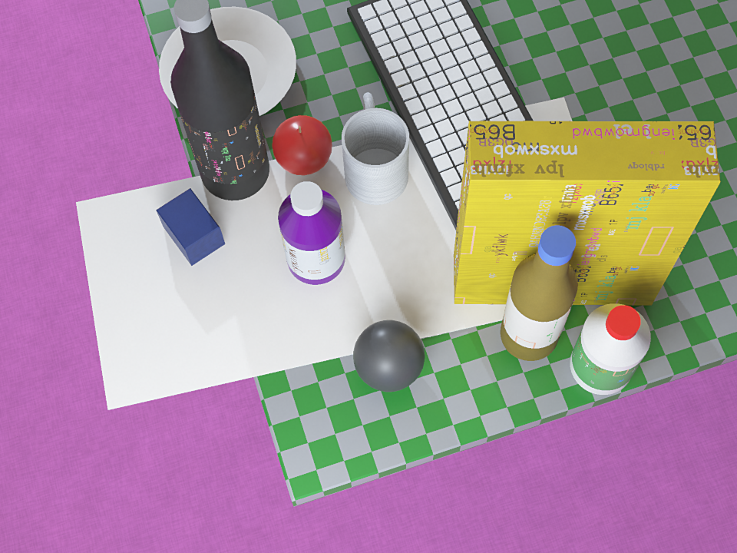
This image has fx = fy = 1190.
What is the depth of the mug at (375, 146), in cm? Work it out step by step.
Physical span ~ 10.4 cm
Opposite edges: (375, 108), (375, 204)
Span in the image = 204 - 108 = 96 px
Distance = focal length * physical span / span in the image = 1190 * 10.4 / 96 = 128.9 cm
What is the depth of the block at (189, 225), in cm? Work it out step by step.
Physical span ~ 6.8 cm
Opposite edges: (171, 200), (210, 253)
Span in the image = sqrt((210 - 171)**2 + (253 - 200)**2) = 66 px
Distance = focal length * physical span / span in the image = 1190 * 6.8 / 66 = 122.6 cm
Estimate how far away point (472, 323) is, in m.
1.228
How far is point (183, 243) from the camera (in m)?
1.220
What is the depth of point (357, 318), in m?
1.233
